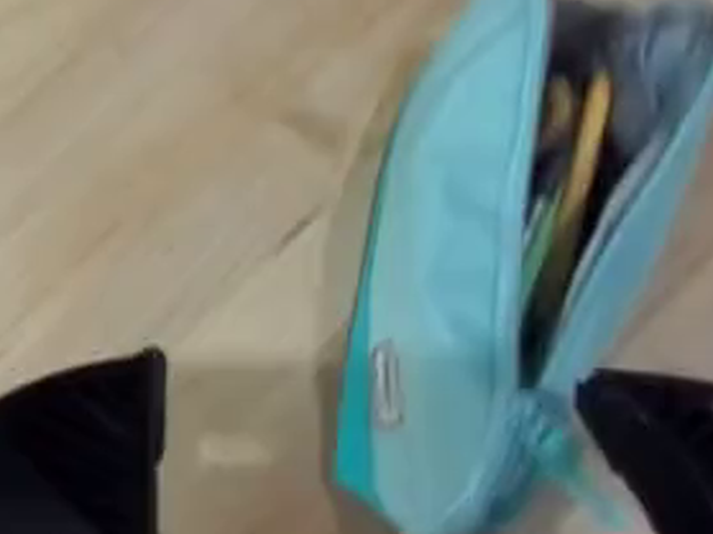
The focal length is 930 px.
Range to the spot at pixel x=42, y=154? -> Approximately 16.4 inches
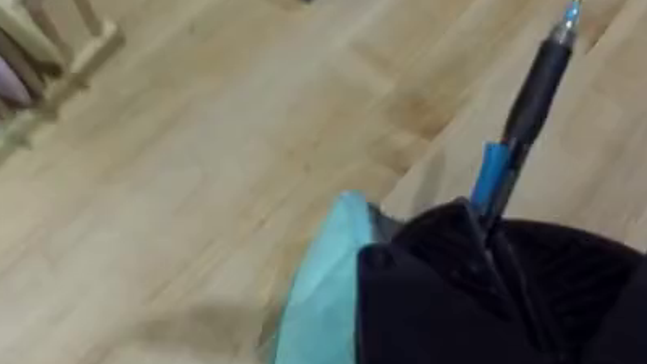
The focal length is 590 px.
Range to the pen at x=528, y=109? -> Approximately 7.5 inches
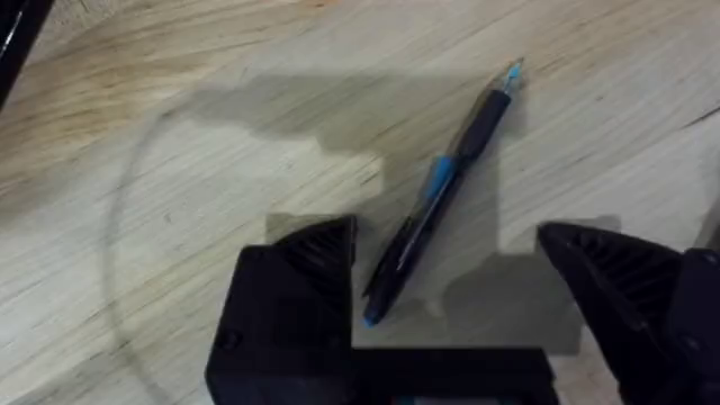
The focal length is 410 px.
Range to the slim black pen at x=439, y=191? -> Approximately 7.8 inches
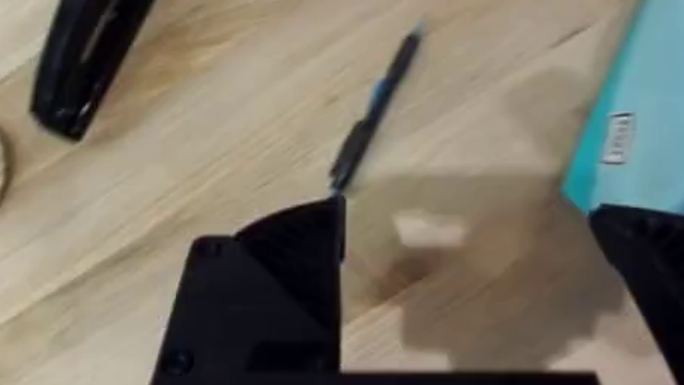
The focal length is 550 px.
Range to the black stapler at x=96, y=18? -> Approximately 16.2 inches
